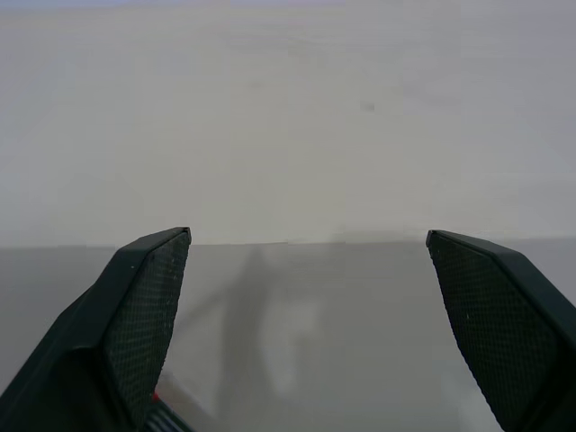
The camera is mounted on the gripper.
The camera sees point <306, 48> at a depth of 25.5 centimetres.
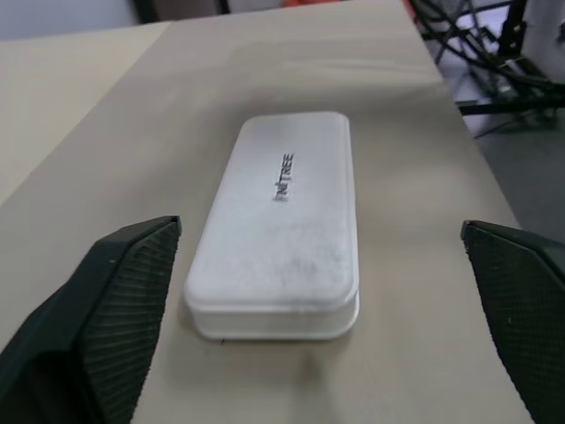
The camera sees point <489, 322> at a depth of 8.9 centimetres.
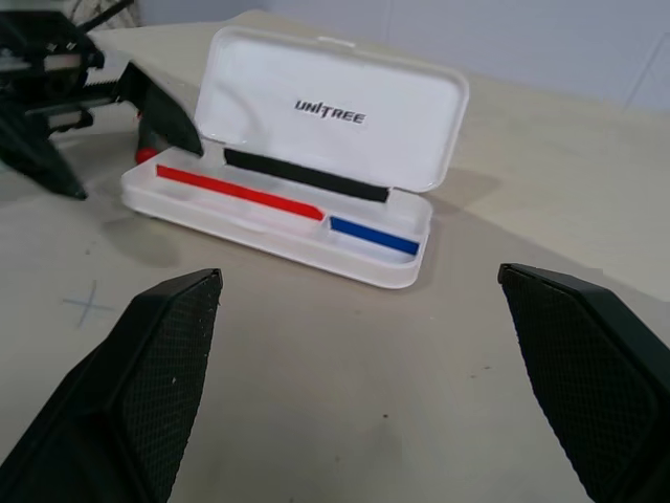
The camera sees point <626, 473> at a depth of 6.0 centimetres.
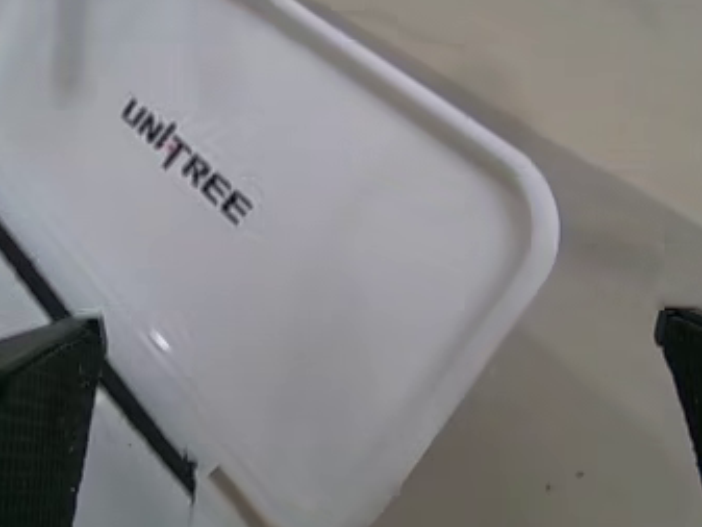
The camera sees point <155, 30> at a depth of 15.3 centimetres.
